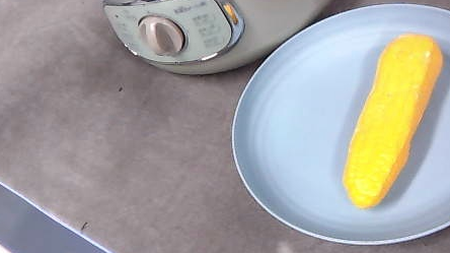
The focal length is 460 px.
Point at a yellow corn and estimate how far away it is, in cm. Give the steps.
Location: (410, 61)
Endpoints: (356, 205), (421, 35)
Size in the image = √((421 − 356)² + (205 − 35)²) = 182 px
Real size ≈ 12.9 cm
Distance from the camera = focal length × real size ÷ size in the image = 460 × 12.9 ÷ 182 = 32.6 cm
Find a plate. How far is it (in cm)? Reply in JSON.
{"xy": [302, 100], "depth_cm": 38.0}
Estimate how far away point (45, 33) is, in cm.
60.0
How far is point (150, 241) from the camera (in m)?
0.390
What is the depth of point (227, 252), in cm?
35.5
